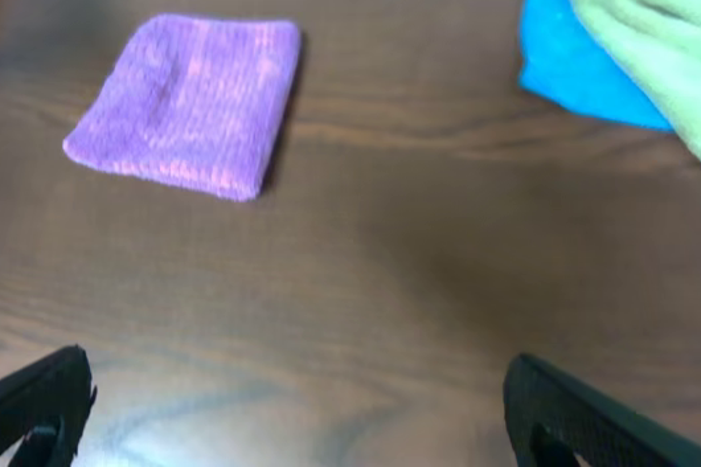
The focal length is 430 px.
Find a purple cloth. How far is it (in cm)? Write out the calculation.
Position in the image: (179, 127)
Edges: (109, 77), (282, 115)
Apparent size = sqrt((282 - 109)^2 + (115 - 77)^2) = 177 px
Real size ≈ 14.3 cm
Depth = focal length * real size / apparent size = 430 * 14.3 / 177 = 34.7 cm
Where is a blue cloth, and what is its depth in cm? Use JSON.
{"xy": [572, 72], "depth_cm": 32.9}
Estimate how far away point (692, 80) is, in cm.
30.7
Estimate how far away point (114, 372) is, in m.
0.285
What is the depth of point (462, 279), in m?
0.289
